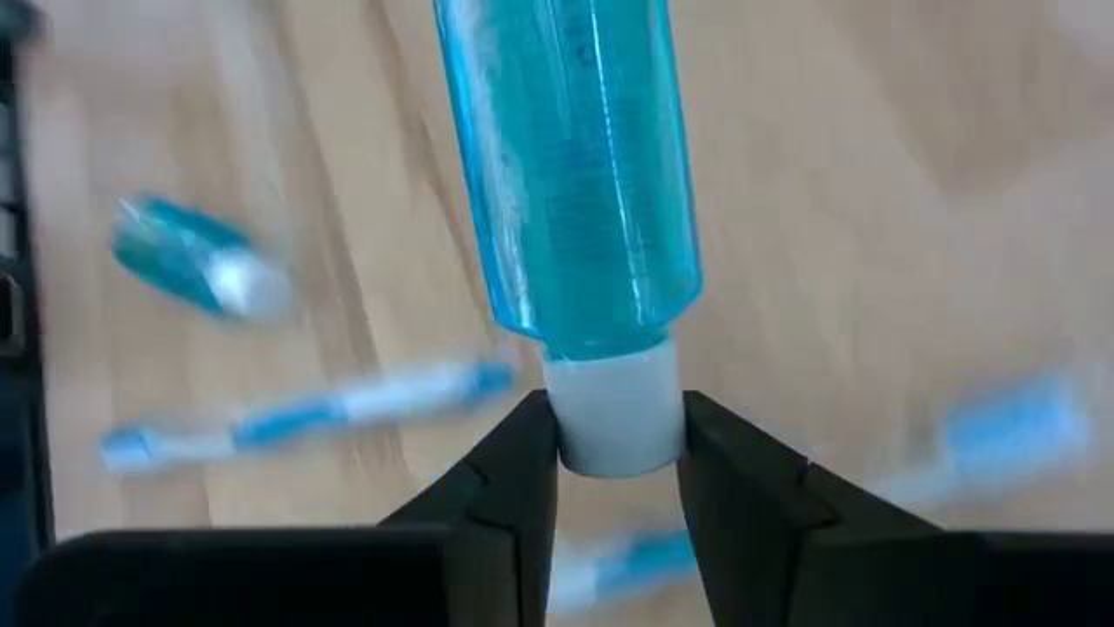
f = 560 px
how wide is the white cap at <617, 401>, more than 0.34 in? Yes.
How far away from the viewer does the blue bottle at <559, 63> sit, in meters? 0.076
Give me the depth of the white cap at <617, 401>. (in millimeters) 84
